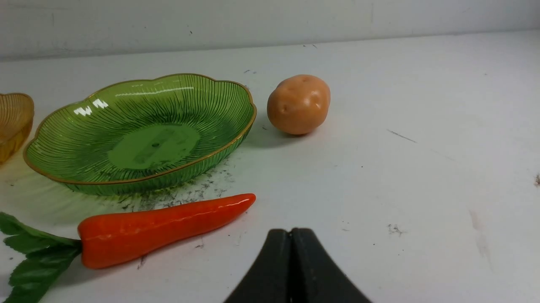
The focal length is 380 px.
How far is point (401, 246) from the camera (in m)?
0.306
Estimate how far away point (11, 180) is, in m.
0.426
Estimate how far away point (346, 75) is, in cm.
59.7
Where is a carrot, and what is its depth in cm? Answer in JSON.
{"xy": [120, 236], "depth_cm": 29.3}
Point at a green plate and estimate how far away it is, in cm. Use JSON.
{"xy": [136, 139], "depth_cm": 48.0}
